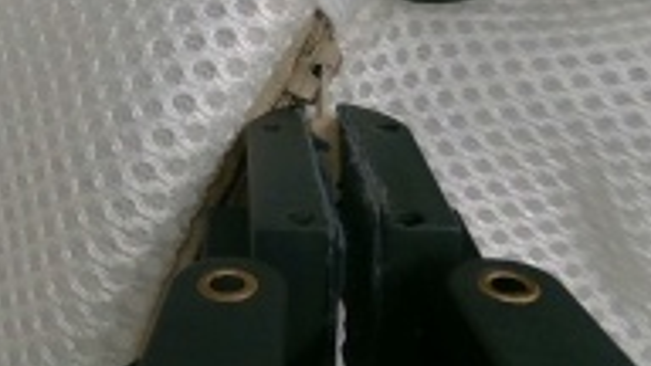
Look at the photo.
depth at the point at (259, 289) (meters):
0.067
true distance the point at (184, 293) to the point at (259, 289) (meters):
0.007
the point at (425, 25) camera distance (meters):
0.123
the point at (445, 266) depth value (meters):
0.075
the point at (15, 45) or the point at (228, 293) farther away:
point at (15, 45)
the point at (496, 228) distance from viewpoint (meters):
0.124
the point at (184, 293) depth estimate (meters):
0.066
